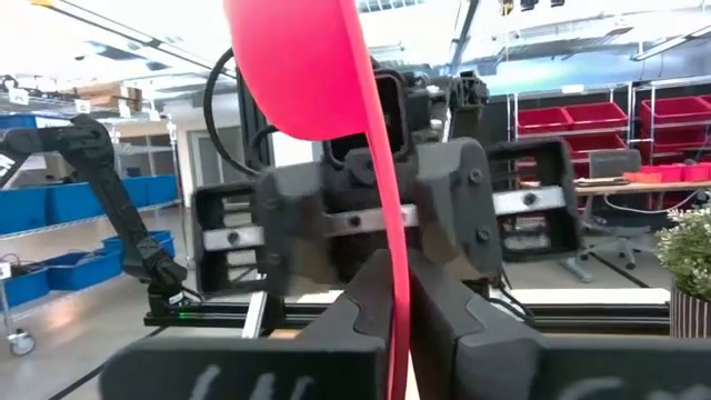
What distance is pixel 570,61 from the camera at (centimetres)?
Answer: Approximately 413.6 centimetres
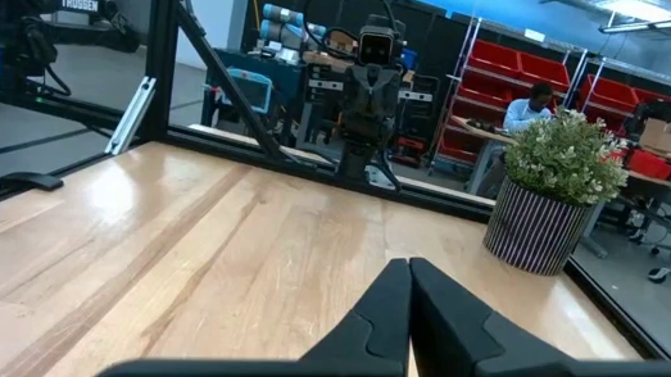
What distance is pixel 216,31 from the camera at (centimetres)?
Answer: Approximately 442.2 centimetres
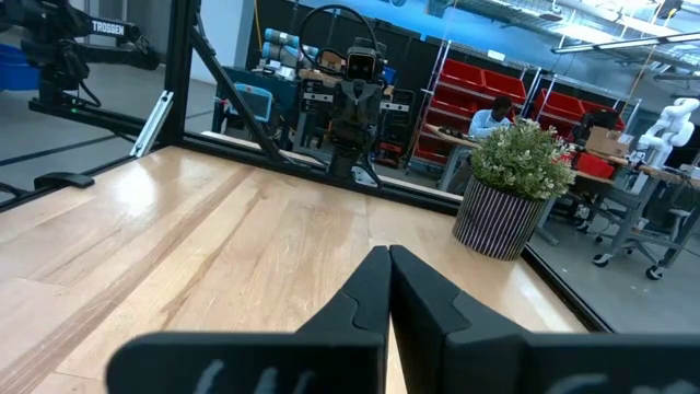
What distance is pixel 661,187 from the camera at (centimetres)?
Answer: Approximately 301.5 centimetres
